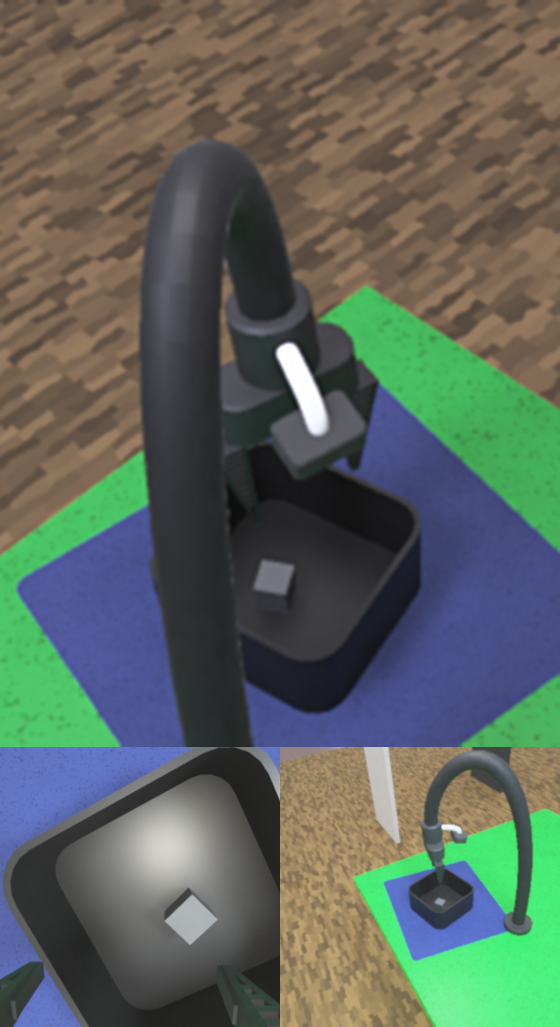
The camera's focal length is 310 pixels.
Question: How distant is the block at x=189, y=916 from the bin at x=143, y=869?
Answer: About 0.057m apart.

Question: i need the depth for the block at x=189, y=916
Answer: 0.231m, roughly.

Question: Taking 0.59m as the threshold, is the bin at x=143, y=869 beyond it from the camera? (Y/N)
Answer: N

